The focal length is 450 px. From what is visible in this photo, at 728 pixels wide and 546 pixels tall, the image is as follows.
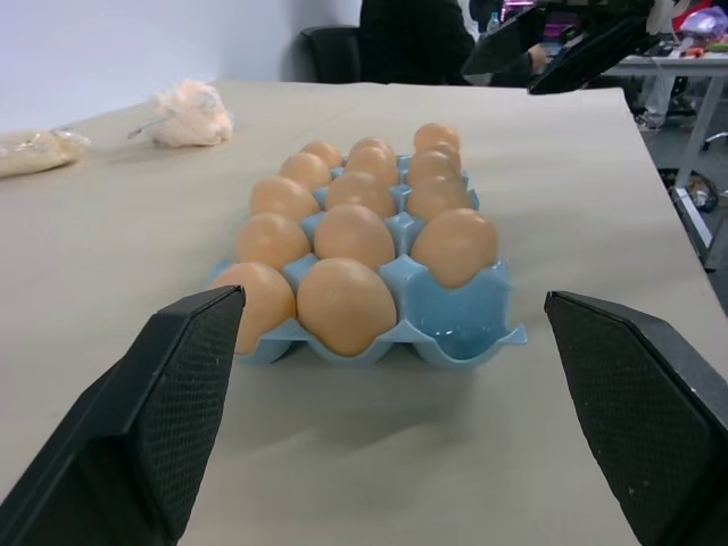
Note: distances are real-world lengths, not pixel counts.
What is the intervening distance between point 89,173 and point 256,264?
1.170ft

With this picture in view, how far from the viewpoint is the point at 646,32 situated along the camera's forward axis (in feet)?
0.706

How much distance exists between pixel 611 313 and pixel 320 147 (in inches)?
9.80

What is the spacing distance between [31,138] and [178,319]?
473mm

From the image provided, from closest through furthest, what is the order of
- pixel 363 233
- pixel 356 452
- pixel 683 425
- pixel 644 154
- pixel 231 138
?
pixel 683 425, pixel 356 452, pixel 363 233, pixel 644 154, pixel 231 138

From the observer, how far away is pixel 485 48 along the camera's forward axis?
28.7cm

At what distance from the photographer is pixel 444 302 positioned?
0.178m

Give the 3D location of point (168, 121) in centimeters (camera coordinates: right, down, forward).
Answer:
(-20.1, -16.1, 45.6)

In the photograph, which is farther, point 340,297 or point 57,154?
point 57,154

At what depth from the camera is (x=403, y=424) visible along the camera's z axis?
156 mm

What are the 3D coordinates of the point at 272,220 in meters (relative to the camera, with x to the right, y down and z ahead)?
(-0.040, -0.025, 0.195)

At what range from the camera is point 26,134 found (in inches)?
16.70

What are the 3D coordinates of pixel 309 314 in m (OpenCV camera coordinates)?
(-0.019, 0.013, 0.154)

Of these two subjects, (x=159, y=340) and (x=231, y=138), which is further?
(x=231, y=138)

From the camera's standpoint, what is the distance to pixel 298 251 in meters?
0.192

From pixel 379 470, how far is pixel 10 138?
490mm

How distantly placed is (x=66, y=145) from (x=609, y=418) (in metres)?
0.518

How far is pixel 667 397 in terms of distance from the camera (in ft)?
0.207

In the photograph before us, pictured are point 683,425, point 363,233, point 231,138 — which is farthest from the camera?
point 231,138

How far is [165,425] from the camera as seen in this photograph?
0.064m

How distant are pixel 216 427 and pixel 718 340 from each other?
20.7 centimetres

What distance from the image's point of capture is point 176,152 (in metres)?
0.469

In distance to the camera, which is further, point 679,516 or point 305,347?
point 305,347
